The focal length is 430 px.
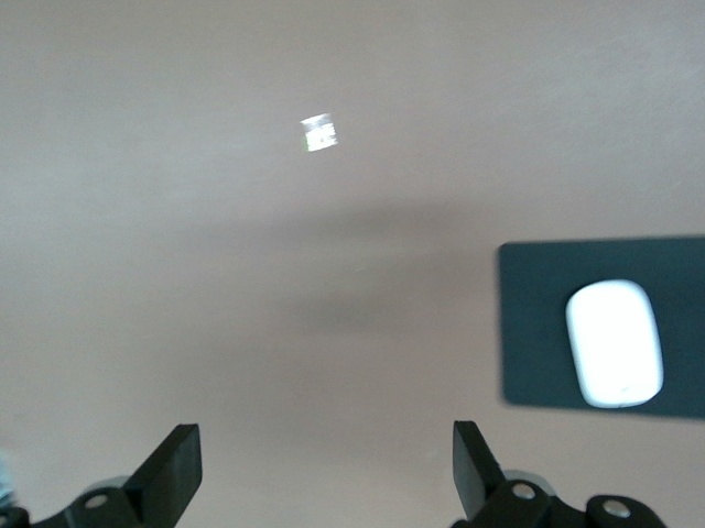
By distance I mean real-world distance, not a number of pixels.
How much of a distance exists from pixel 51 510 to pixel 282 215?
711 mm

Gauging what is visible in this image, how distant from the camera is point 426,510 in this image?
0.47 meters

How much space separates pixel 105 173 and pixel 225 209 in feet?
0.54

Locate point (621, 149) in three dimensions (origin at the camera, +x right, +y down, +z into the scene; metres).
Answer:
(0.205, -0.093, 0.327)

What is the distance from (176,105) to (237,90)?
0.245ft

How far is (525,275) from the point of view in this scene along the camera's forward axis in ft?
1.23

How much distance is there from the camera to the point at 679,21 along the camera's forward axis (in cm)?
29.6

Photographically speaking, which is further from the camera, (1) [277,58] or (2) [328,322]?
(2) [328,322]

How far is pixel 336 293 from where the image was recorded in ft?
1.44

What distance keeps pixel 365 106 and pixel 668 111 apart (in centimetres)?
23.4

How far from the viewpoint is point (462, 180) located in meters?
0.37

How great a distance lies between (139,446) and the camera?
23.81 inches

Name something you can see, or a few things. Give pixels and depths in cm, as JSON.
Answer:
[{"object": "mat", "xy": [534, 320], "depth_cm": 38.3}, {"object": "mouse", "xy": [615, 342], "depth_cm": 34.3}]

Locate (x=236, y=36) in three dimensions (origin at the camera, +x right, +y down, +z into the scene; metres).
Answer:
(-0.113, -0.220, 0.401)

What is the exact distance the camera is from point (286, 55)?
0.39 m

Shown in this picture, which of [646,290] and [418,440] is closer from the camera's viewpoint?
[646,290]

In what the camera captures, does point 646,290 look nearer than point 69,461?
Yes

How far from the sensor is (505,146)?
1.158 ft
